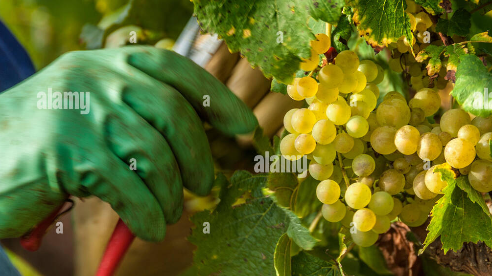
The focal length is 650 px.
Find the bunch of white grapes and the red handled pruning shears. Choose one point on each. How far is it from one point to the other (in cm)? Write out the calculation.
Bunch of white grapes: at (380, 146), depth ~ 33.5 cm
Red handled pruning shears: at (108, 255), depth ~ 35.3 cm
Gap across the image ~ 15.6 cm
Depth gap = 35.3 - 33.5 = 1.8 cm
Distance = sqrt(gap across the image**2 + depth gap**2) = sqrt(15.6**2 + 1.8**2) = 15.7 cm
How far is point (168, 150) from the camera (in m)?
0.340
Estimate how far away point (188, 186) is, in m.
0.364
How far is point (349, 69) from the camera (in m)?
0.337
